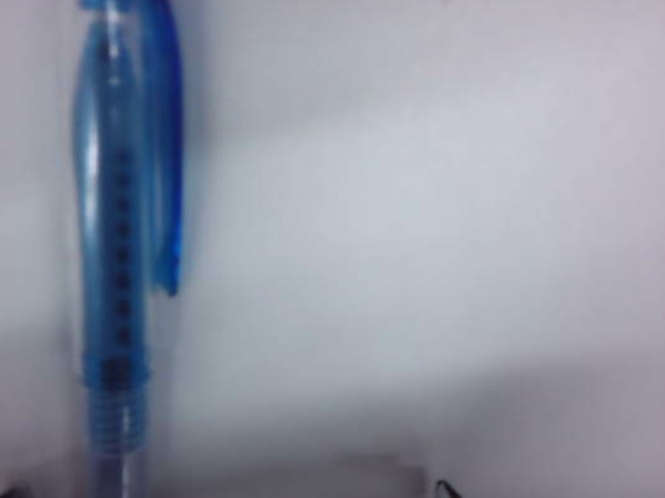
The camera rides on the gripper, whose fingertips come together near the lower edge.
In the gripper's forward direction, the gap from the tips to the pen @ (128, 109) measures 1.8 centimeters.
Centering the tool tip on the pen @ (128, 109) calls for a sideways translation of 1.4 centimeters to the left.
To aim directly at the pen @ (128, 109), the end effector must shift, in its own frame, up.
